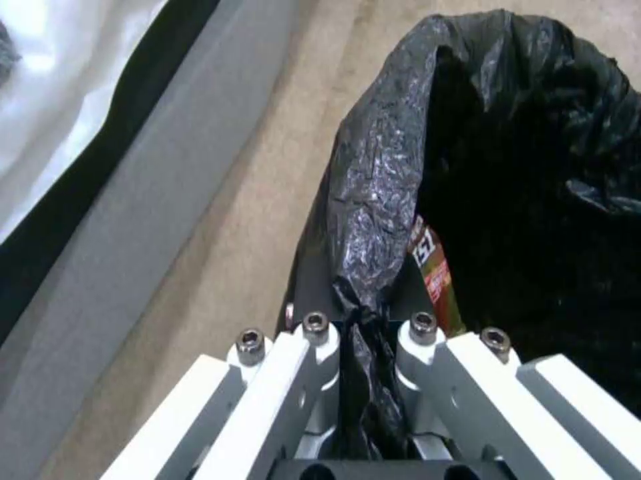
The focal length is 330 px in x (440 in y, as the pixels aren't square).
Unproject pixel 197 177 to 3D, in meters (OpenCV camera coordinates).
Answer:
(-0.206, -0.083, 0.541)

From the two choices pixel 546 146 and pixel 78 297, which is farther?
pixel 78 297

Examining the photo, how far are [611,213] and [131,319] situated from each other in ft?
1.826

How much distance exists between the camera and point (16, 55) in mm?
213

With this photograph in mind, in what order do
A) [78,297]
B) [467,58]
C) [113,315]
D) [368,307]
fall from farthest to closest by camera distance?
[113,315], [78,297], [467,58], [368,307]

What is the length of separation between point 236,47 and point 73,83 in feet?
1.112

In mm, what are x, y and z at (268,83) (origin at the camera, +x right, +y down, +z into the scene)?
(-114, -253, 684)

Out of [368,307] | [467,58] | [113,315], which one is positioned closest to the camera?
[368,307]

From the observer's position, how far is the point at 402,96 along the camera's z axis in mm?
121

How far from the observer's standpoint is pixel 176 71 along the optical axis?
46.4 centimetres

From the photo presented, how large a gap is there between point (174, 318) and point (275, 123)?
0.349 meters

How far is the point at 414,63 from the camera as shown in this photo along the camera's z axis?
0.417 feet

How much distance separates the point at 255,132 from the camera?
2.190ft

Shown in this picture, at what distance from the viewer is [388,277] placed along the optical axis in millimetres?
101

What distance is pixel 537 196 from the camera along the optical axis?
188 millimetres

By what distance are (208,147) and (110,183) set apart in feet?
0.600

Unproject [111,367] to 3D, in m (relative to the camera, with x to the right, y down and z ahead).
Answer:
(-0.313, 0.139, 0.483)

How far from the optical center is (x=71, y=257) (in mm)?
373

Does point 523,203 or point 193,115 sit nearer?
point 523,203

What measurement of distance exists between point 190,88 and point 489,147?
43.3 cm

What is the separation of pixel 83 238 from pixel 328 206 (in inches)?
15.28

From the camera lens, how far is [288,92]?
0.715 m

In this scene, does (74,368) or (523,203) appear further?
(74,368)
